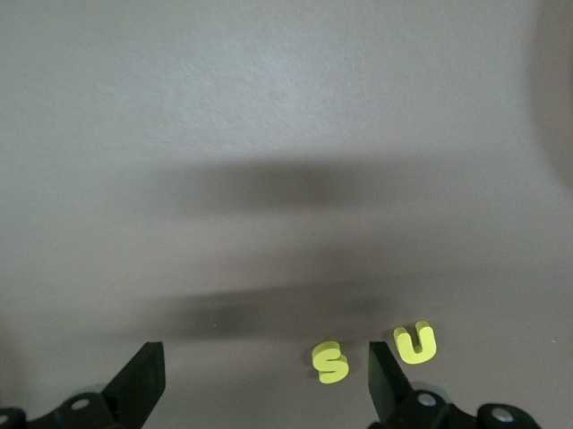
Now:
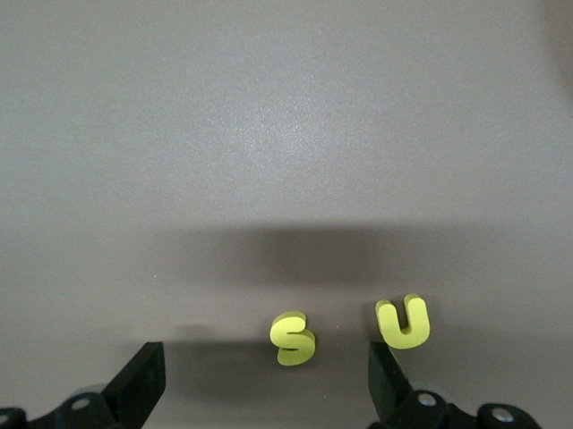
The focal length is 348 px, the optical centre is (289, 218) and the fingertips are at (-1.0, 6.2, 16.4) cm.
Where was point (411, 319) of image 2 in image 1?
[422, 342]
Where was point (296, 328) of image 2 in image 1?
[334, 356]
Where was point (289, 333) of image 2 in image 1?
[328, 360]
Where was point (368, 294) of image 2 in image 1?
[387, 321]
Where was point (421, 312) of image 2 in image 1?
[429, 336]
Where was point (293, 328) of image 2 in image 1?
[331, 356]
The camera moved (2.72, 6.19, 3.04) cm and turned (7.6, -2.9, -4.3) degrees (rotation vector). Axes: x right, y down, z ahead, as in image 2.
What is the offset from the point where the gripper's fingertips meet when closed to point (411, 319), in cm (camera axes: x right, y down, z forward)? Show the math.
Same point in image 1: (422, 342)
Lens distortion: small
With the camera's turn undone = (422, 342) rotated by (-7.6, 2.9, 4.3) degrees = (439, 412)
Parallax in y = 412 - 319 = 93 px
Pixels from centre = 412 - 218 = 194 px
Depth = (focal length · move down - pixels from centre · move ahead) / parallax = (348 · 6.19 - 194 · 3.04) / 93 = (2154.12 - 589.76) / 93 = 1564.36 / 93 = 16.8 cm
Right of the camera = (x - centre x) · depth / focal length = (411 - 289) · 16.8 / 348 = 5.9 cm
Down from the camera = (y - centre y) · depth / focal length = (319 - 218) · 16.8 / 348 = 4.9 cm
Offset = (right, down, depth) - fingertips = (5.9, 4.9, 16.8) - (-1.0, 6.2, 16.4) = (6.9, -1.3, 0.4) cm
Between the fingers? no
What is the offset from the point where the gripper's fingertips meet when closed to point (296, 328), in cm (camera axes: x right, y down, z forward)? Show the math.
Same point in image 1: (334, 356)
Lens distortion: small
With the camera's turn undone = (334, 356) rotated by (-7.6, 2.9, 4.3) degrees = (343, 418)
Parallax in y = 418 - 328 = 90 px
Pixels from centre = 418 - 218 = 200 px
Depth = (focal length · move down - pixels from centre · move ahead) / parallax = (348 · 6.19 - 200 · 3.04) / 90 = (2154.12 - 608) / 90 = 1546.12 / 90 = 17.2 cm
Right of the camera = (x - centre x) · depth / focal length = (296 - 289) · 17.2 / 348 = 0.3 cm
Down from the camera = (y - centre y) · depth / focal length = (328 - 218) · 17.2 / 348 = 5.4 cm
Offset = (right, down, depth) - fingertips = (0.3, 5.4, 17.2) - (-1.0, 6.2, 16.4) = (1.3, -0.8, 0.8) cm
Between the fingers? maybe
